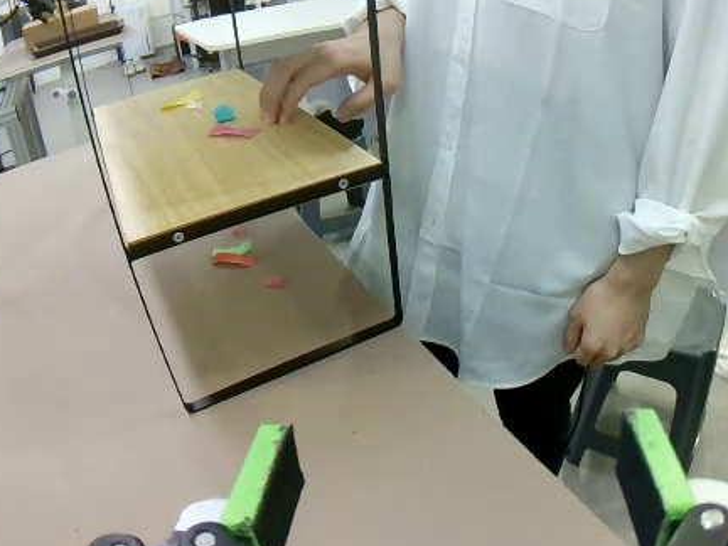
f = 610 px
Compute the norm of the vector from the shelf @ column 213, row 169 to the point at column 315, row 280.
Approximately 19.1 cm.

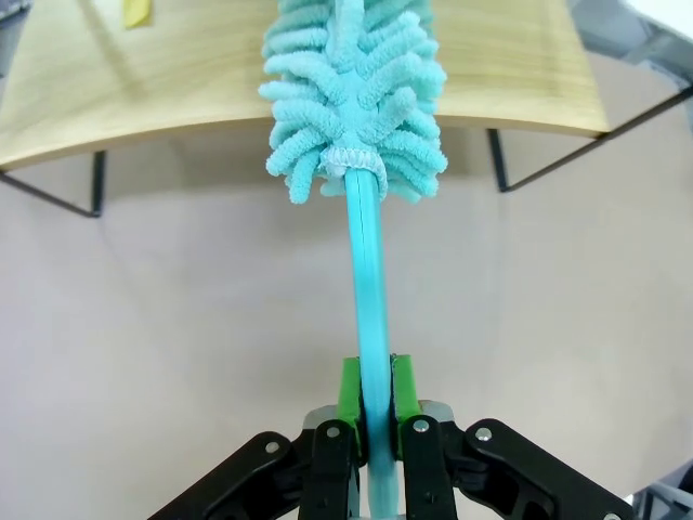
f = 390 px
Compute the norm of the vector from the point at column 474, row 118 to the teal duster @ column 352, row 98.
Approximately 9.7 cm.

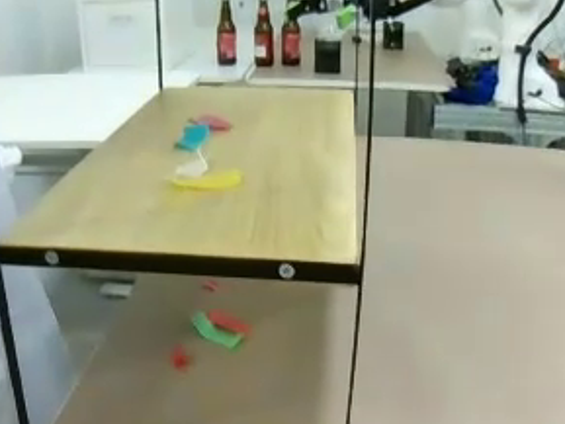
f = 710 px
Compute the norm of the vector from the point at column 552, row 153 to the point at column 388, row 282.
Approximately 56.2 cm.

